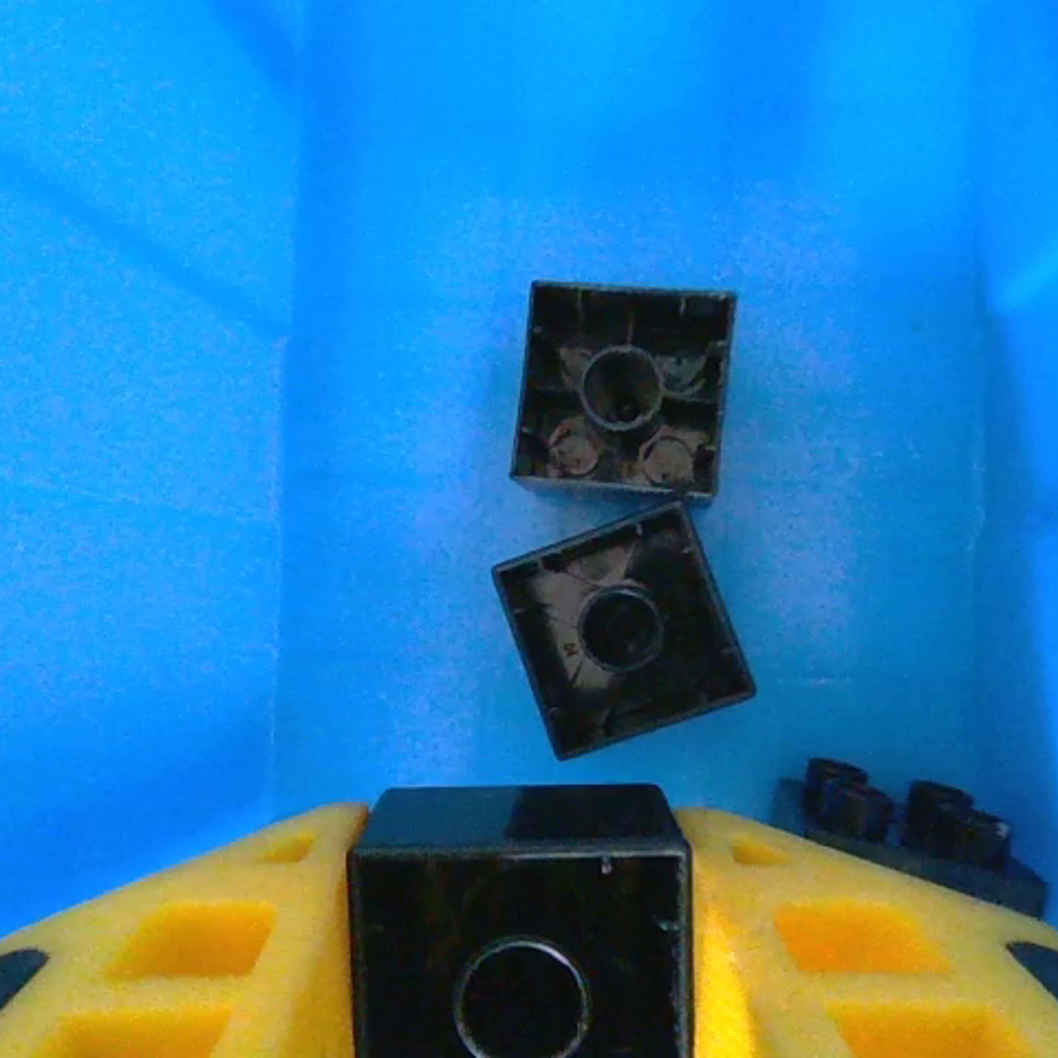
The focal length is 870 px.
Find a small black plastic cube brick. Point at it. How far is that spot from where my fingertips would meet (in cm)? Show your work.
Where the fingertips would meet: pixel (521, 859), depth ≈ 9.3 cm
Small black plastic cube brick: pixel (523, 913), depth ≈ 7.8 cm
Ahead = object depth - fingertip depth = 7.8 - 9.3 = -1.5 cm
Right of the fingertips ≈ 0.0 cm
Down from the fingertips ≈ 0.0 cm
Distance = √(ahead² + right² + down²) = √((-1.5)² + 0.0² + 0.0²) = 1.5 cm
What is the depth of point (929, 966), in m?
0.067
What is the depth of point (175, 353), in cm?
13.5
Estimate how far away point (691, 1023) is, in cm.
8.1
